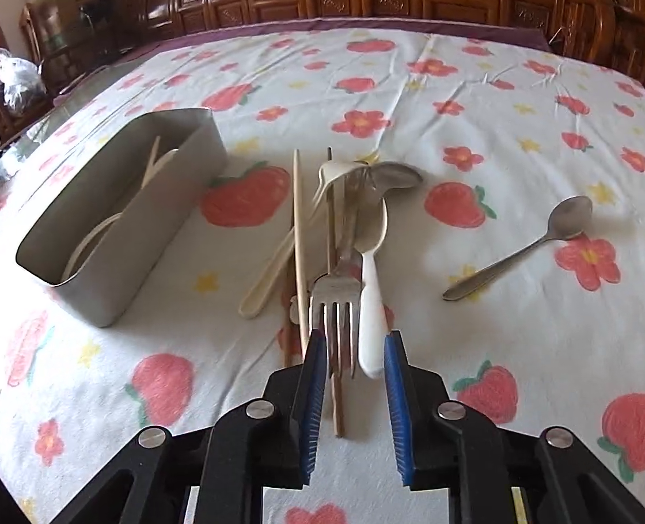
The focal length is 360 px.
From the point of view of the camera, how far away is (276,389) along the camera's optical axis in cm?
9.1

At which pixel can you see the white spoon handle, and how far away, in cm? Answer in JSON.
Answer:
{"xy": [371, 321], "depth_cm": 16.4}

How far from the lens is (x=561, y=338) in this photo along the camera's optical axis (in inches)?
6.68

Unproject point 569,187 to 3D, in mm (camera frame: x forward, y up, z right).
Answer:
(242, 63, 207)

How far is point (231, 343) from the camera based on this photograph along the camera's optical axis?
0.674 ft

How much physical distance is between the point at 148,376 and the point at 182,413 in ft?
0.123

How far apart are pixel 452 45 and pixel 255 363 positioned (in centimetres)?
55.0

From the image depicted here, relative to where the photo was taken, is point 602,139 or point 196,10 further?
point 196,10

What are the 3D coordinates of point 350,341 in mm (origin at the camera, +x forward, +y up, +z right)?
(180, -41, 14)

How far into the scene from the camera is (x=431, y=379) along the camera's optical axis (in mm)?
92

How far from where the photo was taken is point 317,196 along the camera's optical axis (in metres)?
0.254

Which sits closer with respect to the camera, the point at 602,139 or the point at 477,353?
the point at 477,353

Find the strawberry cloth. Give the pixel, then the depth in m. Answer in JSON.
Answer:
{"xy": [472, 109], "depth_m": 0.332}

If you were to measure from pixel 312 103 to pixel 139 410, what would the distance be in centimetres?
35.0

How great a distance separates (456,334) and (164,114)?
13.25 inches

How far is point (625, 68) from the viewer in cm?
50.2

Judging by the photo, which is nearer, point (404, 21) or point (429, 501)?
point (429, 501)

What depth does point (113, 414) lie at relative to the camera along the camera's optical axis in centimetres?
18.3

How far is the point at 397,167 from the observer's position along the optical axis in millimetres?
274
